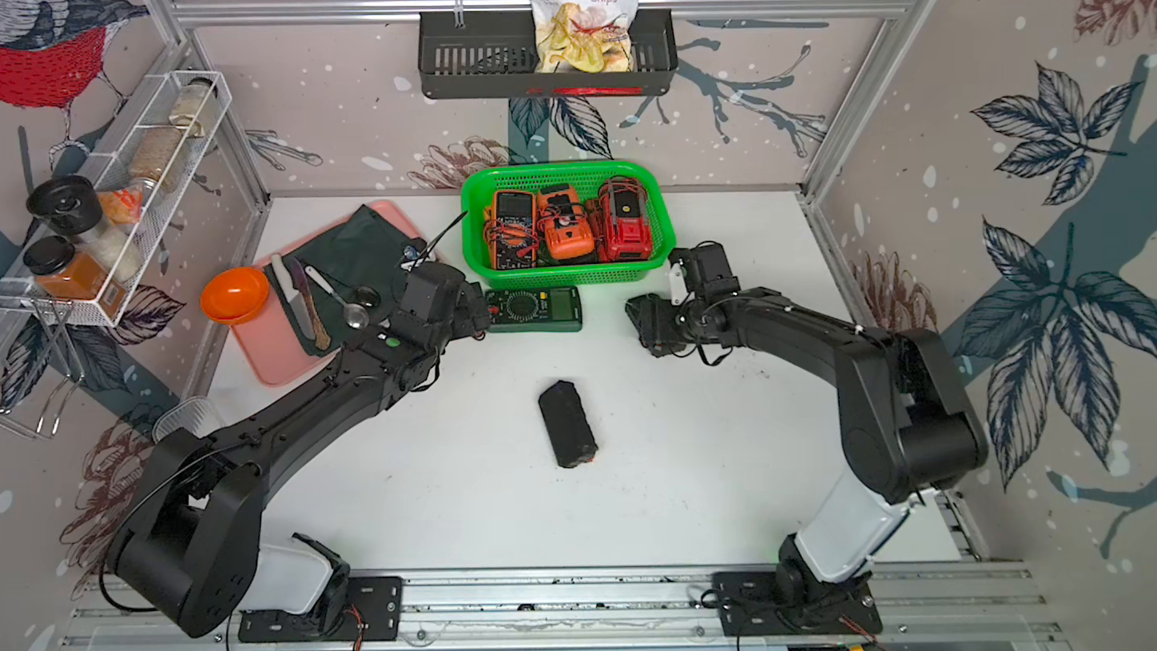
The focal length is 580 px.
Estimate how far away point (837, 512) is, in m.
0.590
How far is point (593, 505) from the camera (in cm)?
83.7
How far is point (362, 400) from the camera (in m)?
0.559
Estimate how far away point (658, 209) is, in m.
1.077
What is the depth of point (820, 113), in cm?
117.8
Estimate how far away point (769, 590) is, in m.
0.750
